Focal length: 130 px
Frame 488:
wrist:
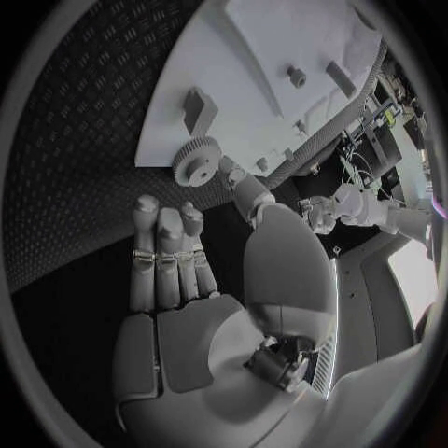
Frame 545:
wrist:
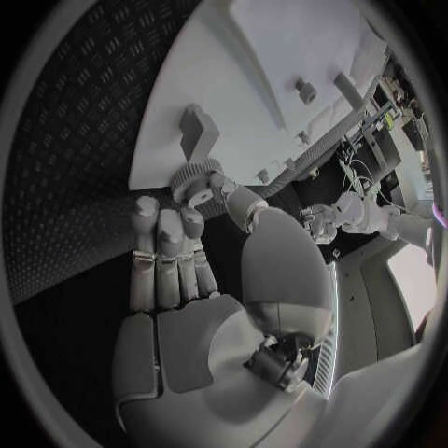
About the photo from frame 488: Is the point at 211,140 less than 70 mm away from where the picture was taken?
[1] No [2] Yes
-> 1
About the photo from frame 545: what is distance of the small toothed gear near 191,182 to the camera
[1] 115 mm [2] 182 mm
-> 1
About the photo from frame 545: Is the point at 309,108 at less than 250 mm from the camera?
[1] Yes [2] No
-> 1
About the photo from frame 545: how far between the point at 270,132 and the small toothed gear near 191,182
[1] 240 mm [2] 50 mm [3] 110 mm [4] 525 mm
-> 3
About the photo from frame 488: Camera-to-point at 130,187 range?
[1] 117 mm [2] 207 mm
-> 1
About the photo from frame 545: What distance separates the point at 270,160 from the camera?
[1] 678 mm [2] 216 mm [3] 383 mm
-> 2
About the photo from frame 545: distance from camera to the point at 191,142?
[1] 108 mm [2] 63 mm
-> 2
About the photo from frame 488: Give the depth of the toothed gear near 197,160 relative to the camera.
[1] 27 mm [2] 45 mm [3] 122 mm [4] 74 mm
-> 3
